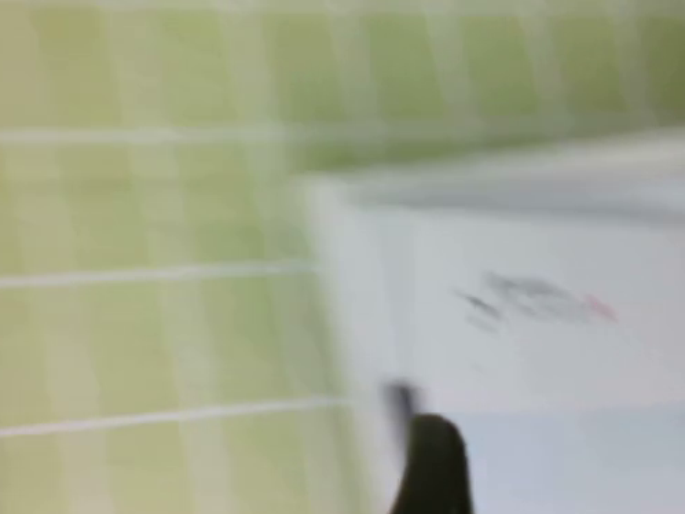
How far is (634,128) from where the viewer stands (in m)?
0.331

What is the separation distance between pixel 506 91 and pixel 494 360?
0.369 ft

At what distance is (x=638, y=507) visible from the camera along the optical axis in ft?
0.893

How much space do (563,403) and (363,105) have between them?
0.414 ft

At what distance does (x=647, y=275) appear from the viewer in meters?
0.285

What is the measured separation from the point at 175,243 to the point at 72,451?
0.076m

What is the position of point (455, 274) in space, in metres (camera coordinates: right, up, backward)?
(0.036, -0.005, -0.264)

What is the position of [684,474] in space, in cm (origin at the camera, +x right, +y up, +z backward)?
(11.2, -7.2, -27.9)

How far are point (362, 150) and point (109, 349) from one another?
4.49 inches

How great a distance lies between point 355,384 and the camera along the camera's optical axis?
258mm

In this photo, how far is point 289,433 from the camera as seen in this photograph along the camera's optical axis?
0.289 m

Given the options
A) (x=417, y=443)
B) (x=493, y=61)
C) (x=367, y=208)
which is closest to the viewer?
(x=417, y=443)

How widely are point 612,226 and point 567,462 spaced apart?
0.080 metres

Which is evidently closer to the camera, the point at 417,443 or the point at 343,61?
the point at 417,443

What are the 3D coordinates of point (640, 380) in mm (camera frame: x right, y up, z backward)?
(98, -41, -279)

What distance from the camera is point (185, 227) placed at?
0.942 ft

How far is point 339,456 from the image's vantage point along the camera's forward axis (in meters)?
0.292

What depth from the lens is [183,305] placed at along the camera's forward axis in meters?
0.285

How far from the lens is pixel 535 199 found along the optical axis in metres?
0.277

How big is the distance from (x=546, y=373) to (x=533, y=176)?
0.216ft

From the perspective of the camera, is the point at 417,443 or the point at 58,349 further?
the point at 58,349

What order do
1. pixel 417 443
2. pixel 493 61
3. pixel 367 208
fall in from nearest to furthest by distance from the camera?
1. pixel 417 443
2. pixel 367 208
3. pixel 493 61
